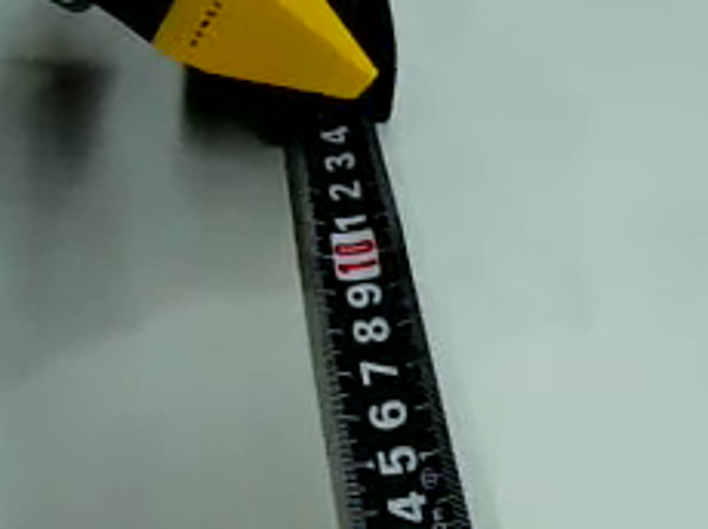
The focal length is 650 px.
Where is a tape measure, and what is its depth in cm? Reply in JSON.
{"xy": [401, 502], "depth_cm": 11.7}
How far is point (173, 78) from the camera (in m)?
0.193
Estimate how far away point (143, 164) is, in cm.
17.8
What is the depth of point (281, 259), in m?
0.162
